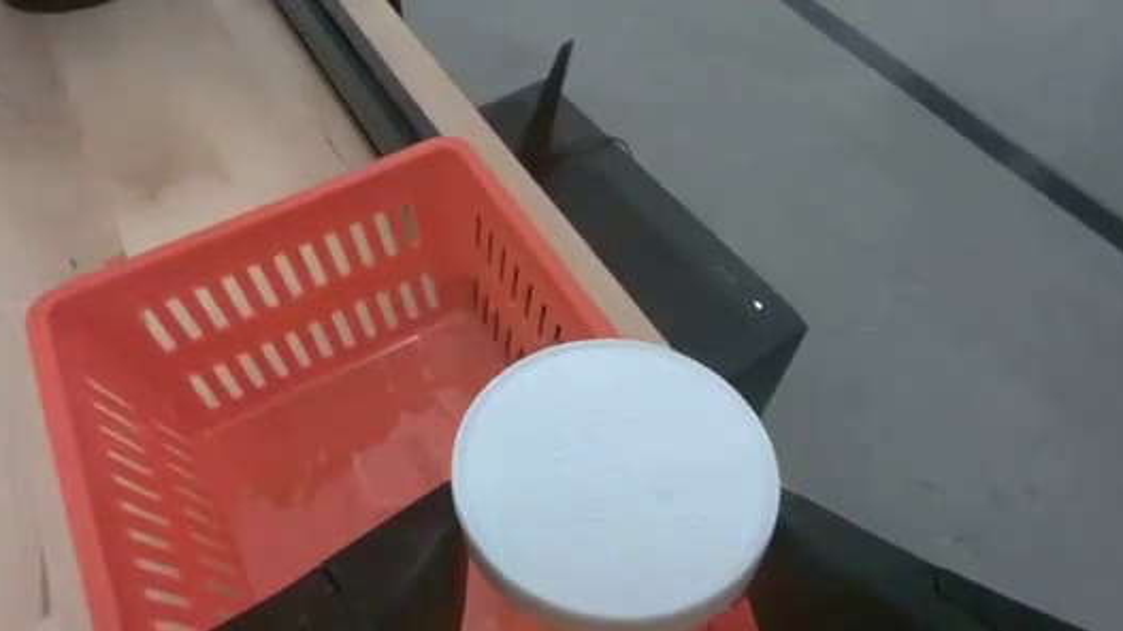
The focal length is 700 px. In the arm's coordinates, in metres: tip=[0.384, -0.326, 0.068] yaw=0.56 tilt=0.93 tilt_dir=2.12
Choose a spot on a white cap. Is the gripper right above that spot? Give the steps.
White cap: pixel (614, 467)
Spot straight below the gripper: (605, 506)
Error right in the image: about -0.001 m
Error up in the image: about -0.004 m
Image right, in the arm's axes = (cos(yaw), sin(yaw)) = (cos(0.56), sin(0.56)) = (0.847, 0.531)
Image up, in the arm's axes = (-sin(yaw), cos(yaw)) = (-0.531, 0.847)
Move = error right * image right + error up * image up = -0.001 * (0.847, 0.531) + (-0.004) * (-0.531, 0.847) = (0.001, -0.004) m
Goal = tip + move = (0.384, -0.326) + (0.001, -0.004) = (0.385, -0.330) m
Length of the move = sqrt(0.001^2 + (-0.004)^2) = 0.004 m
Lined up (within 0.02 m)? 0.004 < 0.02, so yes
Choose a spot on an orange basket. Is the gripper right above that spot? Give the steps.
Orange basket: pixel (269, 361)
Spot straight below the gripper: (605, 506)
Error right in the image: about -0.087 m
Error up in the image: about 0.067 m
Image right, in the arm's axes = (cos(yaw), sin(yaw)) = (cos(0.56), sin(0.56)) = (0.847, 0.531)
Image up, in the arm's axes = (-sin(yaw), cos(yaw)) = (-0.531, 0.847)
Move = error right * image right + error up * image up = -0.087 * (0.847, 0.531) + 0.067 * (-0.531, 0.847) = (-0.109, 0.011) m
Goal = tip + move = (0.384, -0.326) + (-0.109, 0.011) = (0.275, -0.315) m
Length of the move = sqrt((-0.109)^2 + 0.011^2) = 0.110 m
Lined up (within 0.02 m)? 0.110 >= 0.02, so no
